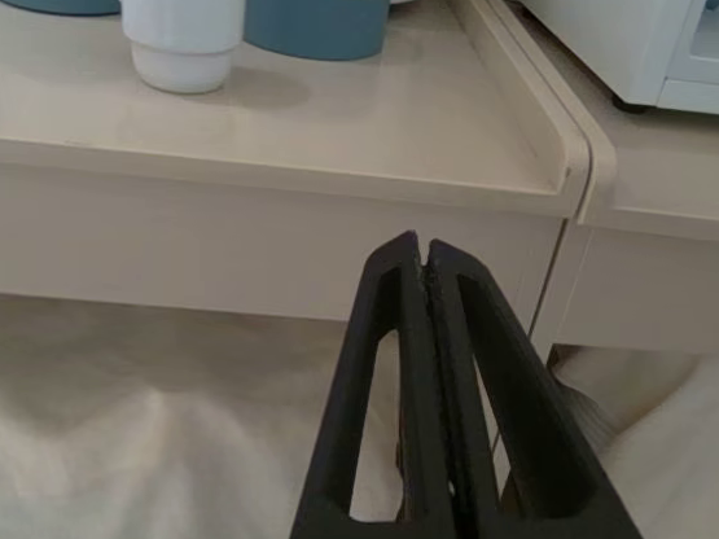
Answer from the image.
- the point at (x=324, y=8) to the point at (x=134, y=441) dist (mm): 377
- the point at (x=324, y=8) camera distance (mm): 614
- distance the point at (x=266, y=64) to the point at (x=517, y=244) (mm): 227
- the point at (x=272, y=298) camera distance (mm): 518
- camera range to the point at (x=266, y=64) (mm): 604
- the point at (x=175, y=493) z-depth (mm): 708
